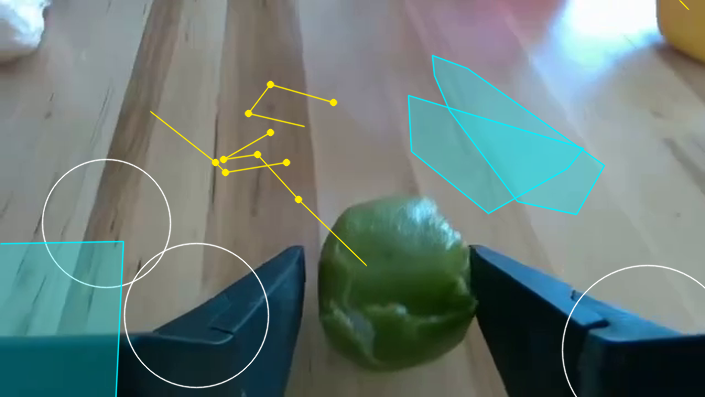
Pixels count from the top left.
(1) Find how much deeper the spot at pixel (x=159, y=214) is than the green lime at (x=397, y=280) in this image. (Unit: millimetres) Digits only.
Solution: 50
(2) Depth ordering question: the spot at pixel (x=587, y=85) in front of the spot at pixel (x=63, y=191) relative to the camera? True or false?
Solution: False
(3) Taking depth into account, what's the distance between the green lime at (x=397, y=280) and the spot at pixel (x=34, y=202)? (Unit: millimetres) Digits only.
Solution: 146
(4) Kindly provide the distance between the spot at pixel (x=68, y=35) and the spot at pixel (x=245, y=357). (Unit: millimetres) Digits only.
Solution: 225
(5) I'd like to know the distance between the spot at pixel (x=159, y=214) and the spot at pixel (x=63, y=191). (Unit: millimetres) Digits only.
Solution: 41
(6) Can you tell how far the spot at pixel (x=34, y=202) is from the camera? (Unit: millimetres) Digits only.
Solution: 138
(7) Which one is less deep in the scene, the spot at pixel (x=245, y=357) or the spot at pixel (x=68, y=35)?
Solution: spot at pixel (x=245, y=357)
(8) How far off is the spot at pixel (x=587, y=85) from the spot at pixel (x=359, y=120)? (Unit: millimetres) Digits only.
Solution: 137
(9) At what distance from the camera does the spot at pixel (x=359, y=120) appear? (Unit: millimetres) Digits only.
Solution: 175
